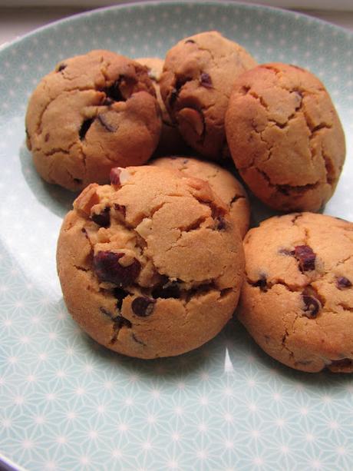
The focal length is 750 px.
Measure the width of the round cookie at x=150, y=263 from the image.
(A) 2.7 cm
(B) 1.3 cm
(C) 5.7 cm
(C)
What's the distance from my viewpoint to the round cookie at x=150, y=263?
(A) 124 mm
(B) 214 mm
(B)
